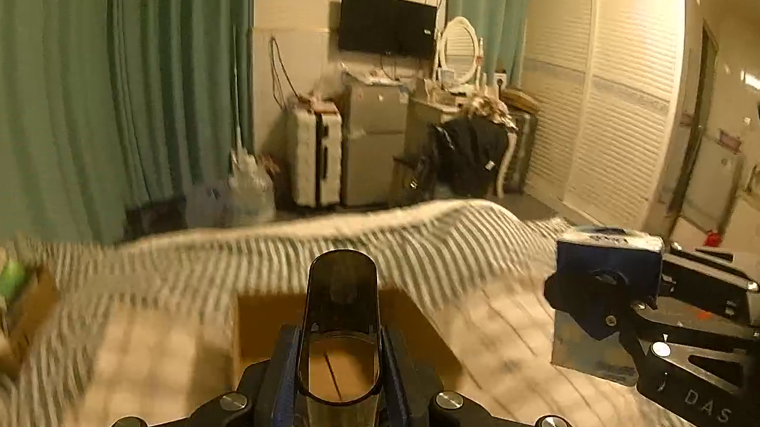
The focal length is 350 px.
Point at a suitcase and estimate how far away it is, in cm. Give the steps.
Position in the image: (315, 135)
Opposite edges: (289, 158), (341, 158)
Size in pixels = 341 - 289 = 52 px
Actual size: about 30.9 cm
Distance = focal length * actual size / size in pixels = 350 * 30.9 / 52 = 208.0 cm
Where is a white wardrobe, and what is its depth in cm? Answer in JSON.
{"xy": [609, 37], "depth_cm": 161.2}
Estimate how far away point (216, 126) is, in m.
2.185
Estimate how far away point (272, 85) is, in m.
2.139
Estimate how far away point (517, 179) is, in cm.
263.7
